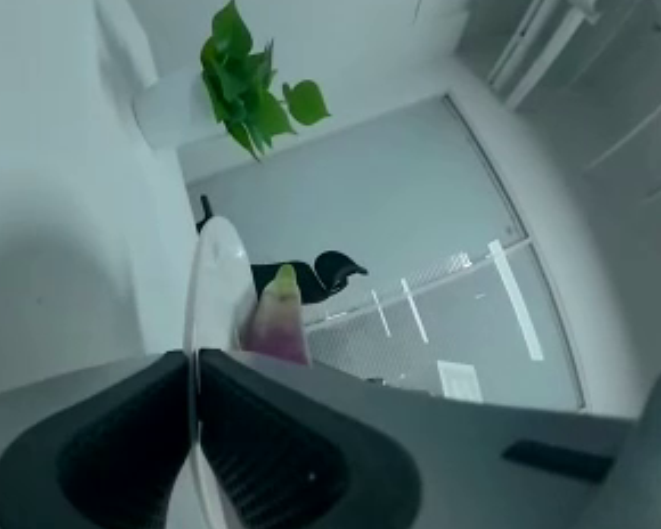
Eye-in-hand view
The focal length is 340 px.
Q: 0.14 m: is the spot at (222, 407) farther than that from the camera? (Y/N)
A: N.
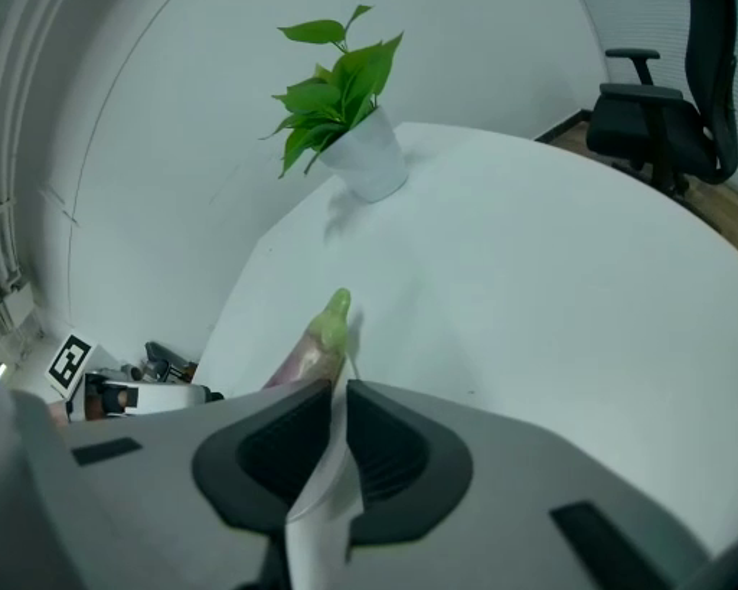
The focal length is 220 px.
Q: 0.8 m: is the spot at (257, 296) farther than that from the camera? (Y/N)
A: N.
